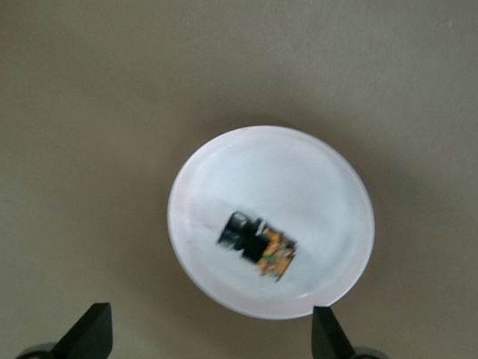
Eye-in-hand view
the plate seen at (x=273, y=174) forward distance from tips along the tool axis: 147mm.
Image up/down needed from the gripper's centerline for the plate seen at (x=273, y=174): Up.
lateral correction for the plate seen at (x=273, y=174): Right.
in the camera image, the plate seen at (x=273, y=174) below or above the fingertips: Above.
